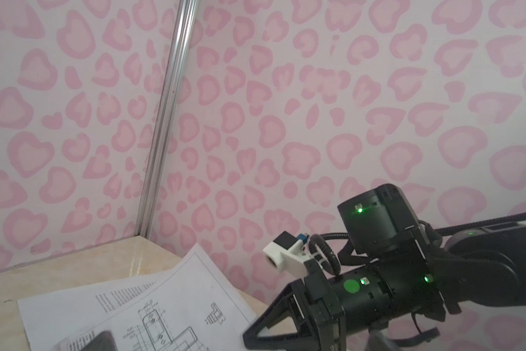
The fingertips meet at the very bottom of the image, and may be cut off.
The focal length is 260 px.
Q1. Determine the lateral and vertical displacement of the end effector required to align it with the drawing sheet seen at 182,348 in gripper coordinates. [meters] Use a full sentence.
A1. The in-plane displacement from the gripper axis to the drawing sheet seen at 182,348 amounts to 0.058 meters left and 0.176 meters down.

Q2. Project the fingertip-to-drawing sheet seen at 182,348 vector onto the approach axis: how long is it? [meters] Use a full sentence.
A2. For the fingertips to be even with the drawing sheet seen at 182,348, the arm must advance 0.124 meters.

